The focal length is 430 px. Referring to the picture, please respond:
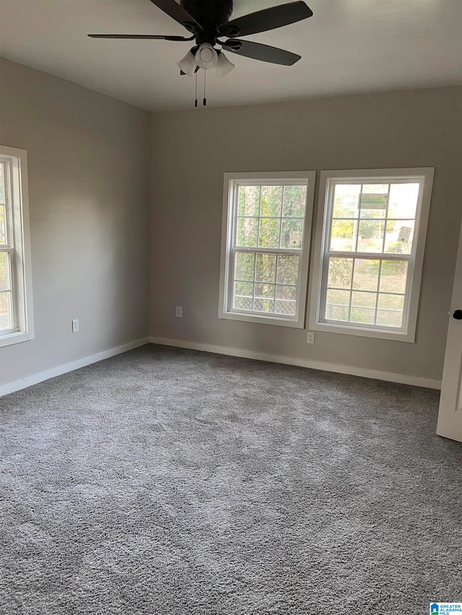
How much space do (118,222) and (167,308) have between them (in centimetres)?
113

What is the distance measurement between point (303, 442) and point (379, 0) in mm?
2567

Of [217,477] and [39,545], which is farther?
[217,477]

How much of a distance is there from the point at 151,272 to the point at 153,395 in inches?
74.0

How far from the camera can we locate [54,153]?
3.62m

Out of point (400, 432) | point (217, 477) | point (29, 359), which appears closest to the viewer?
point (217, 477)

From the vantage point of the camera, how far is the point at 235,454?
2.63 metres

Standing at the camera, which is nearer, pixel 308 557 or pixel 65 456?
pixel 308 557

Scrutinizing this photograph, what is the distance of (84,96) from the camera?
12.6ft

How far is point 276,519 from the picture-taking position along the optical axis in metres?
2.05

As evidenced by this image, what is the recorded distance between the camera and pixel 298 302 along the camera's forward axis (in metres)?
4.29

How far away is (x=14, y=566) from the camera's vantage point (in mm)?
1717

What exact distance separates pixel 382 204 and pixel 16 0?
309cm

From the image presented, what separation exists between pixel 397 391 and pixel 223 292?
1.99 m

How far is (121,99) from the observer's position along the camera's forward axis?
4203 millimetres

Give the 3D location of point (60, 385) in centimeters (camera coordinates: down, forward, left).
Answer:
(67, 364, 146)

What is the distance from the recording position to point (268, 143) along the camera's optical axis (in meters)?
4.19

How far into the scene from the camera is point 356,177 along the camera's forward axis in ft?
12.8

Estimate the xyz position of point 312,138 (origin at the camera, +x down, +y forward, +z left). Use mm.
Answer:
(-1589, 4012, -764)

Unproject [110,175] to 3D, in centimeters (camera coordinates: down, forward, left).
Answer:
(-132, 425, 120)

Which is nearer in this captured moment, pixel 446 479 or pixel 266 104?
pixel 446 479

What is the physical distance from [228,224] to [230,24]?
2381mm

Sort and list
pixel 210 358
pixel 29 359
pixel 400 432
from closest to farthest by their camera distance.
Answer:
pixel 400 432, pixel 29 359, pixel 210 358
